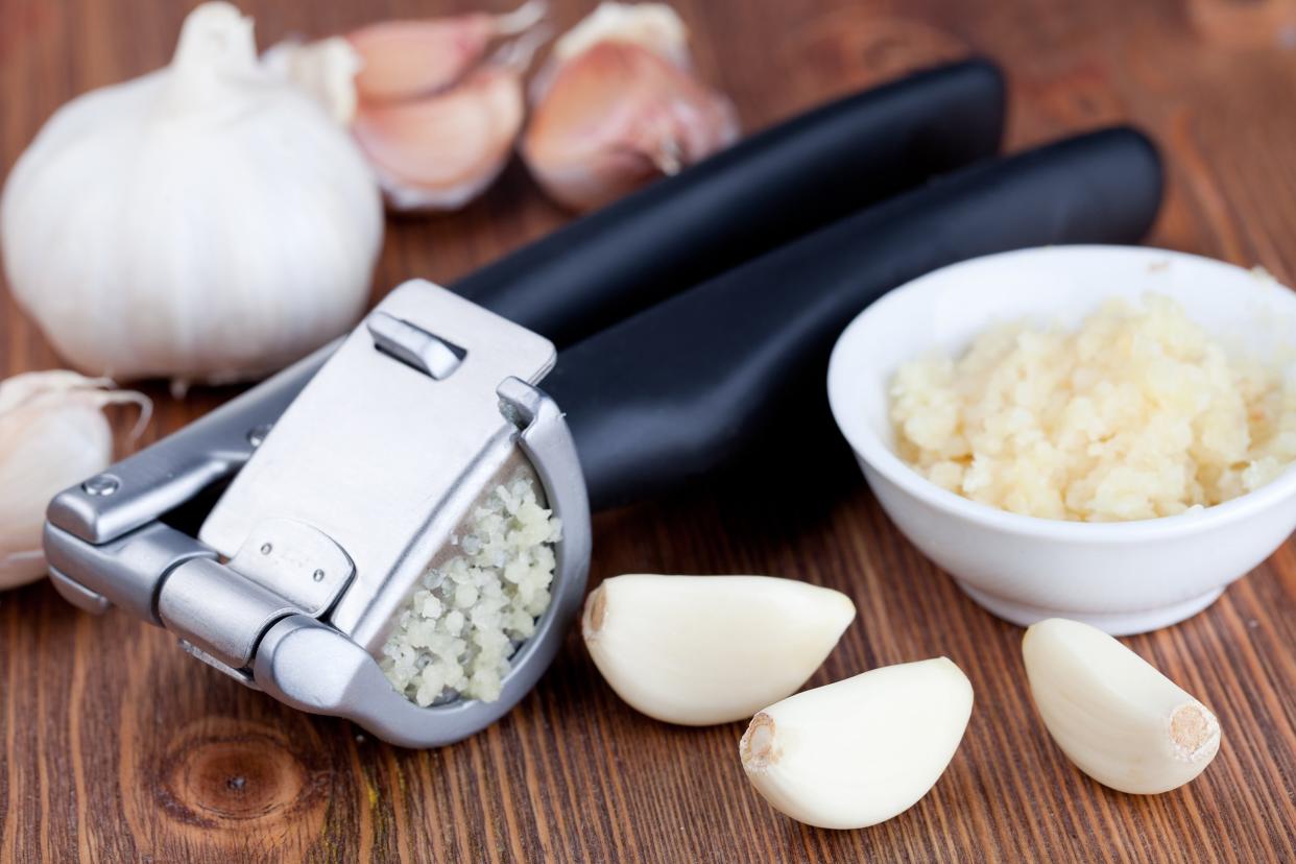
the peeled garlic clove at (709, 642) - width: 0.7 inches
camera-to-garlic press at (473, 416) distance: 10.4 inches
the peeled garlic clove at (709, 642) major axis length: 1.2 inches
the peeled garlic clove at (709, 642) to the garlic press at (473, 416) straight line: 1.6 inches
